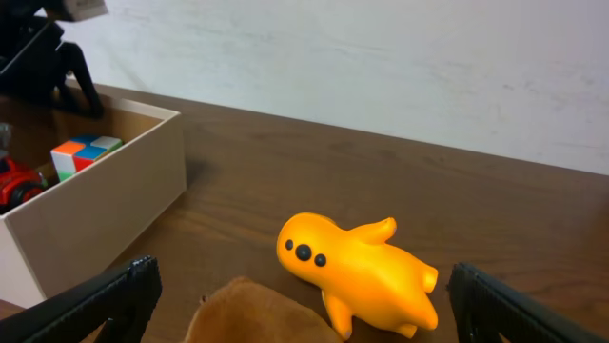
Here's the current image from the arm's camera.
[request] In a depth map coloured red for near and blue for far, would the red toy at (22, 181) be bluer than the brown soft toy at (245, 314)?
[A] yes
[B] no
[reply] [A] yes
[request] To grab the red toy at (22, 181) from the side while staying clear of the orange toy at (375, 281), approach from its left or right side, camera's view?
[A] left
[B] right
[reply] [A] left
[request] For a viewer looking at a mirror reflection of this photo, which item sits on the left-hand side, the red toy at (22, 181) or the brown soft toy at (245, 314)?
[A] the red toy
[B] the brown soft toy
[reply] [B] the brown soft toy
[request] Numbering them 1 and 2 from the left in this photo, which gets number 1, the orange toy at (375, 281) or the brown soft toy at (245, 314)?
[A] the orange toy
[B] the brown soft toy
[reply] [B] the brown soft toy
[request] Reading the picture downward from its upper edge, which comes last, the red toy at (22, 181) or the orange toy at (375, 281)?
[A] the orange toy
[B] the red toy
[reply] [A] the orange toy
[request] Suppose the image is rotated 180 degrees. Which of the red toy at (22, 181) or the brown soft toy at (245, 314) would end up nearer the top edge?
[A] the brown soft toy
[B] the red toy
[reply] [A] the brown soft toy
